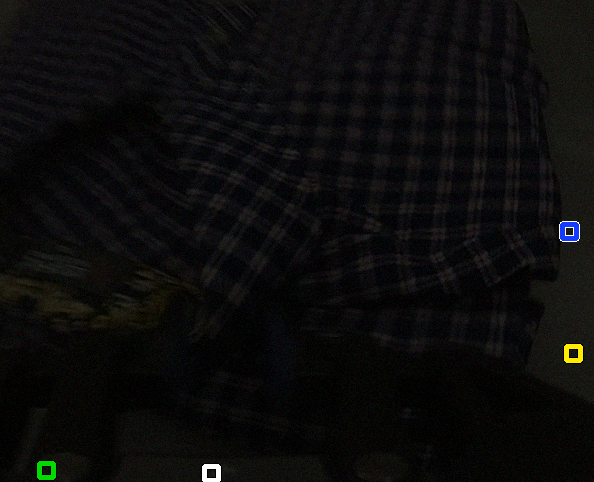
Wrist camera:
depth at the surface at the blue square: 21.7 cm
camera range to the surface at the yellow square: 18.5 cm
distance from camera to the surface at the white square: 5.9 cm
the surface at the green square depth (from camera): 5.5 cm
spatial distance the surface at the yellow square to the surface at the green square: 18.9 cm
